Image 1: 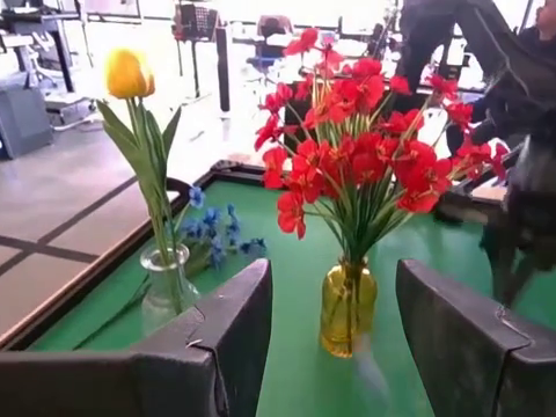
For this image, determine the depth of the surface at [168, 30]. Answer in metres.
4.13

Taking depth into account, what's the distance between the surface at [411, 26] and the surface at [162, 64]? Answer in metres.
4.26

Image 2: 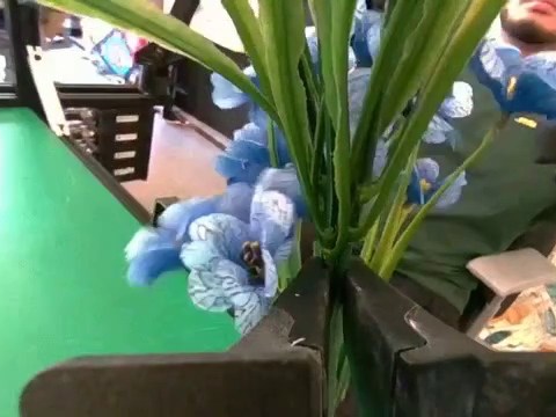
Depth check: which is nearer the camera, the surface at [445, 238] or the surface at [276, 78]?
surface at [276, 78]

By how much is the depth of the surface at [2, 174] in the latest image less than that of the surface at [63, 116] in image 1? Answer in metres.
3.20

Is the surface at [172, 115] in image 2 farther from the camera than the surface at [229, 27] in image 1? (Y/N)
N.

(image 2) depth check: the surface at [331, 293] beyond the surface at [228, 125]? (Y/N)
N.

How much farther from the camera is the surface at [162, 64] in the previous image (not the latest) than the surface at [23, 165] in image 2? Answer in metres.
3.76

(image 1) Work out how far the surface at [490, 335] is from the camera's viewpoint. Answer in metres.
0.06

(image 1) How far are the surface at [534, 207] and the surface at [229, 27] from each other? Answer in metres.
3.92

